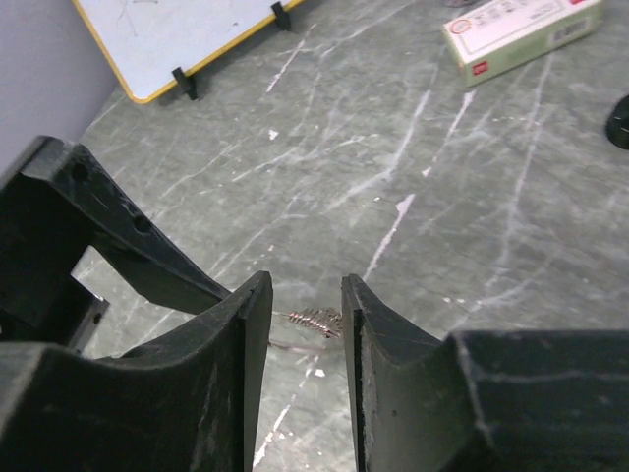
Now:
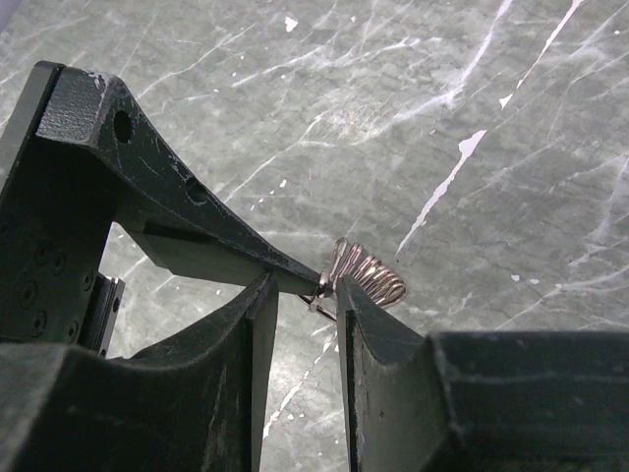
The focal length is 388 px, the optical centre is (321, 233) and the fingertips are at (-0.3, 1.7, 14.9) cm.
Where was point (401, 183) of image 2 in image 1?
[357, 238]
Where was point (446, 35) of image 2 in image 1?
[381, 132]
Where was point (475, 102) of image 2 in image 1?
[405, 175]
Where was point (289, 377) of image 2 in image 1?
[279, 401]
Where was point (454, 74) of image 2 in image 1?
[389, 157]
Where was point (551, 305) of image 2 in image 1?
[475, 317]
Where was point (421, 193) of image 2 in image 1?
[372, 244]
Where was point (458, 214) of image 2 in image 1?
[400, 256]
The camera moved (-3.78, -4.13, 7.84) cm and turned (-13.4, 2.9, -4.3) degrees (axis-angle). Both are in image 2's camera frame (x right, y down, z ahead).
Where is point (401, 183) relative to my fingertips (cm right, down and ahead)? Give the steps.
Match in image 1: (357, 238)
Lens distortion: small
With the camera's turn undone = (357, 238) rotated by (13.4, -2.9, 4.3) degrees = (341, 148)
Parallax in x = 341 - 401 = -60 px
Pixels from centre = 341 - 321 = 20 px
Depth = (focal length * move right - pixels from centre * move ahead) / parallax = (388 * (-3.78) - 20 * 7.84) / (-60) = (-1466.64 - 156.8) / (-60) = -1623.44 / (-60) = 27.1 cm
Right of the camera = (x - centre x) * depth / focal length = (401 - 321) * 27.1 / 388 = 5.6 cm
Down from the camera = (y - centre y) * depth / focal length = (183 - 233) * 27.1 / 388 = -3.5 cm
Offset = (right, down, depth) - fingertips = (5.6, -3.5, 27.1) - (-0.3, 1.7, 14.9) = (5.9, -5.2, 12.2) cm
Would the fingertips close on that exact spot? no
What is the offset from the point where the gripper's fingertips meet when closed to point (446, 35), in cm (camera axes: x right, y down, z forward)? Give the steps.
Match in image 1: (381, 132)
Lens distortion: small
With the camera's turn undone = (381, 132) rotated by (13.4, -2.9, 4.3) degrees = (377, 33)
Parallax in x = 377 - 446 = -69 px
Pixels from centre = 377 - 321 = 56 px
Depth = (focal length * move right - pixels from centre * move ahead) / parallax = (388 * (-3.78) - 56 * 7.84) / (-69) = (-1466.64 - 439.04) / (-69) = -1905.68 / (-69) = 27.6 cm
Right of the camera = (x - centre x) * depth / focal length = (446 - 321) * 27.6 / 388 = 8.9 cm
Down from the camera = (y - centre y) * depth / focal length = (35 - 233) * 27.6 / 388 = -14.1 cm
Offset = (right, down, depth) - fingertips = (8.9, -14.1, 27.6) - (-0.3, 1.7, 14.9) = (9.2, -15.8, 12.7) cm
Would the fingertips close on that exact spot? no
